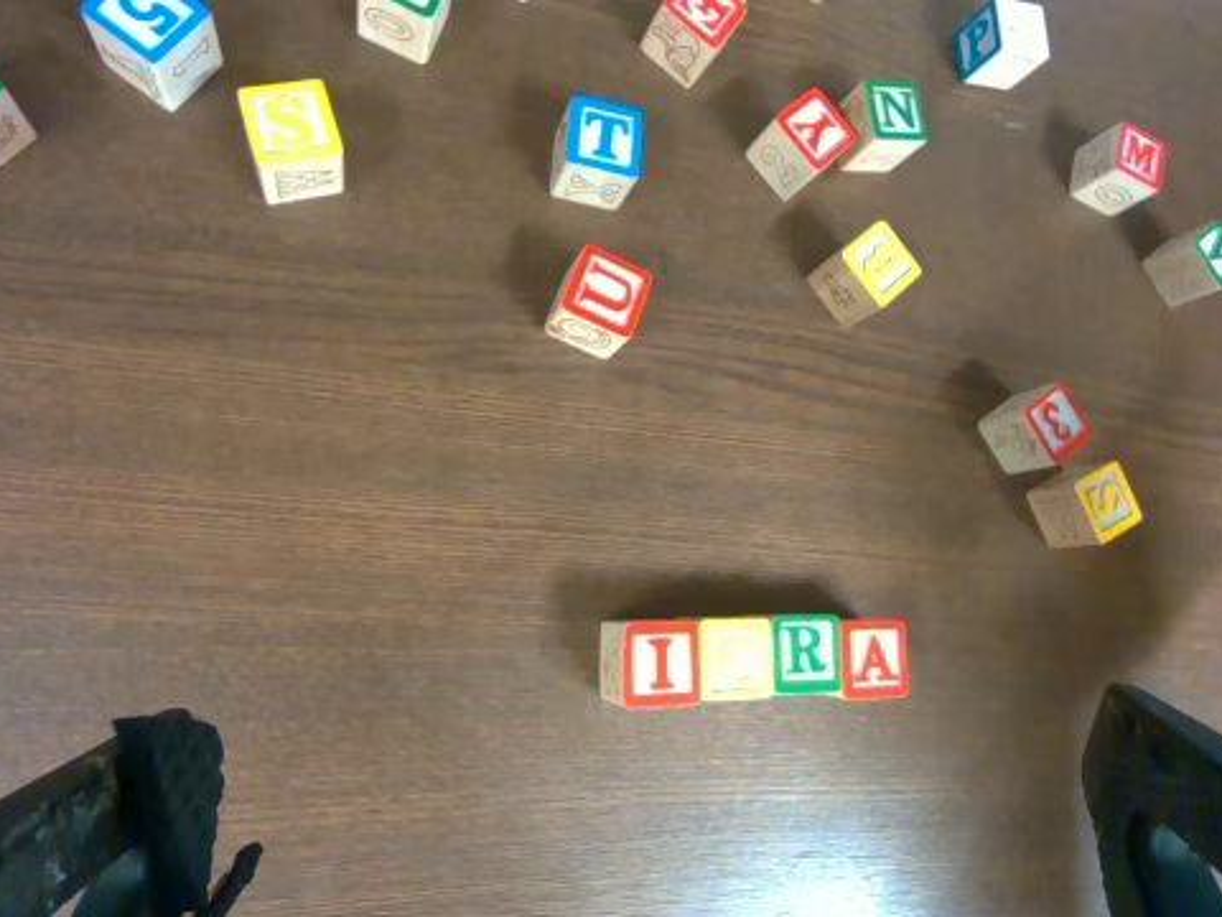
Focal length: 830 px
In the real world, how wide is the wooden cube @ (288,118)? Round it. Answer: ~0.03 metres
